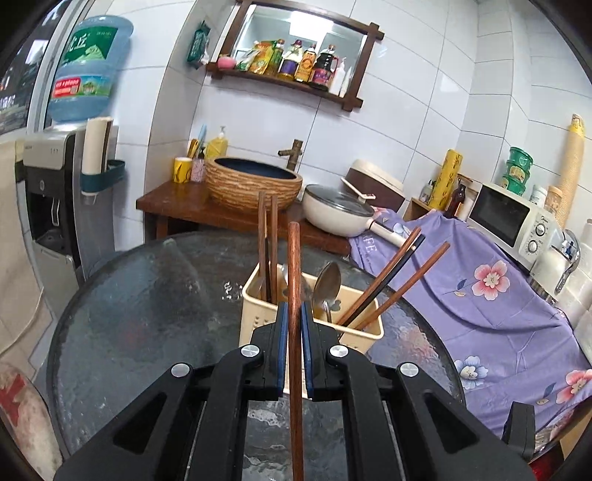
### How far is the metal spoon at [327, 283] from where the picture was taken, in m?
about 0.235 metres

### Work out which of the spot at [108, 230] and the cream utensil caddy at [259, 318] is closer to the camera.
the cream utensil caddy at [259, 318]

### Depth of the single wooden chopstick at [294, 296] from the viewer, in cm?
about 11.7 centimetres

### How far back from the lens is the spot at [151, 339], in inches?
about 10.6 inches

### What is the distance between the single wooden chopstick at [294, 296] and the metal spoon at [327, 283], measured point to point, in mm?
about 123 millimetres

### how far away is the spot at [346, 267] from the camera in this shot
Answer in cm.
about 64.5 centimetres

